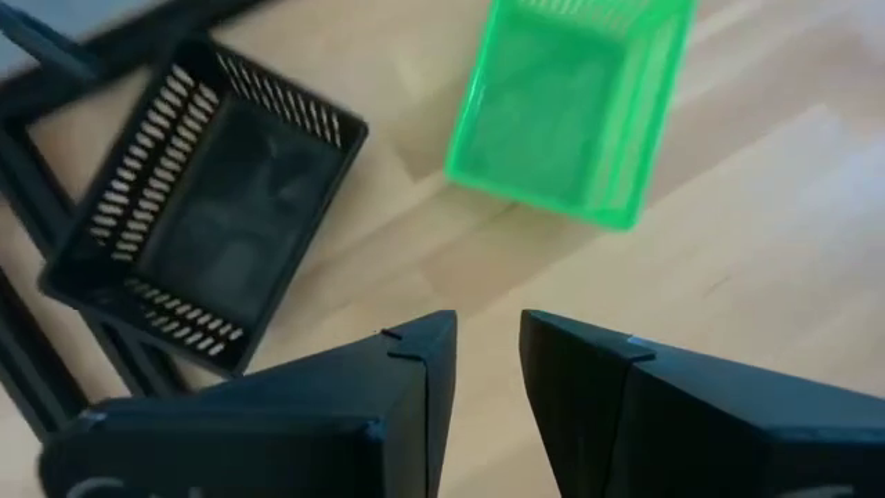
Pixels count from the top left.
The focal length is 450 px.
[INFO] finger-to-black frame rail at (56, 347) gap: 292 mm
[INFO] vertical error from the gripper axis to the bright green perforated plastic basket at (574, 111), wrist view: up by 42 mm
[INFO] forward gap from fingertips along the approach axis to the black perforated plastic basket at (208, 216): 167 mm
[INFO] the black perforated plastic basket at (208, 216) lateral offset from jaws: left by 156 mm
[INFO] the bright green perforated plastic basket at (574, 111) lateral offset from jaws: right by 75 mm
[INFO] the bright green perforated plastic basket at (574, 111) distance from lens: 301 mm
